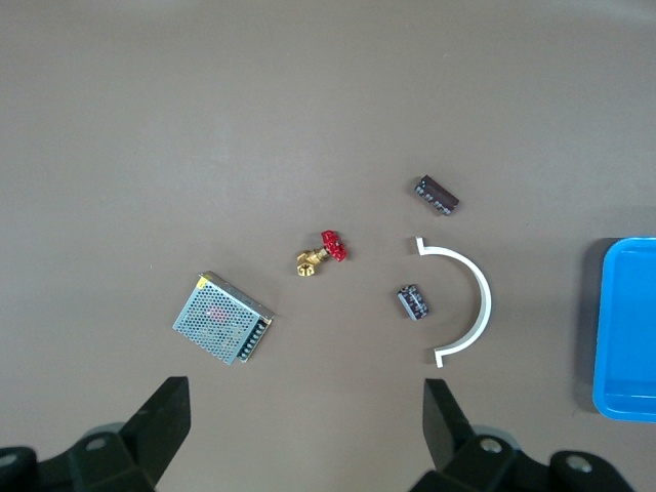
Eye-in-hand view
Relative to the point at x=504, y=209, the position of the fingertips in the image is lower.
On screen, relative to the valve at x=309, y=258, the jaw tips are lower.
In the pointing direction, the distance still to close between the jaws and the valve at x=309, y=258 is 427 mm.
